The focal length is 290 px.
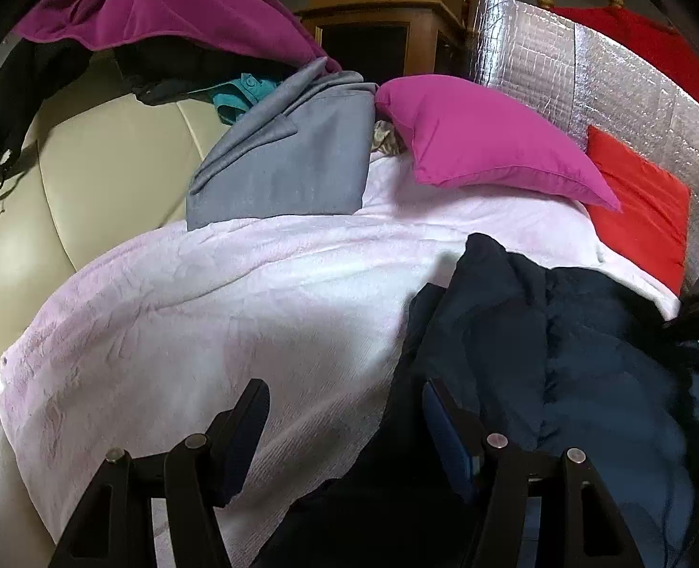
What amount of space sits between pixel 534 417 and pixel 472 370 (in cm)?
4.1

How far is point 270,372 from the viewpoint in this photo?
0.19 metres

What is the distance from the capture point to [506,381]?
0.12m

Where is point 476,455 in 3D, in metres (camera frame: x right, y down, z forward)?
(0.035, 0.046, 0.064)

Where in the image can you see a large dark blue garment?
(556, 362)

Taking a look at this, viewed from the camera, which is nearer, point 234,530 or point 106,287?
point 234,530

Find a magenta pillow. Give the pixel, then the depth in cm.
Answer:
(485, 140), 30.0 cm

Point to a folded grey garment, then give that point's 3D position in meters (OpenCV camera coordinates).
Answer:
(286, 172), at (-0.088, -0.160, 0.389)

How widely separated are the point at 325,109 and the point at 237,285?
1.173 ft

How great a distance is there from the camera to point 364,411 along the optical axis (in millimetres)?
166

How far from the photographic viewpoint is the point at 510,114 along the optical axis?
0.31 m

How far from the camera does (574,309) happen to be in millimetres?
169

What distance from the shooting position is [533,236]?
375 mm

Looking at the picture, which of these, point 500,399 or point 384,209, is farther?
point 384,209

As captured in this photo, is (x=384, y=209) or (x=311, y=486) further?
(x=384, y=209)

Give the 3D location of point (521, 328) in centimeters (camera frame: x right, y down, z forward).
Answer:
(10.3, 2.4, 15.0)

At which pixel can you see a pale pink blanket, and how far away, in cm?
(201,315), 23.6 cm

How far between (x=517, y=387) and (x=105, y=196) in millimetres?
473

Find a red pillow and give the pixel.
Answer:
(637, 220)

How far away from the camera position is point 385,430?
0.11 meters

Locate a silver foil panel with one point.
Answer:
[556,68]

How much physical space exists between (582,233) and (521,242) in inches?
5.59

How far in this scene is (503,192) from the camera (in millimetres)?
397
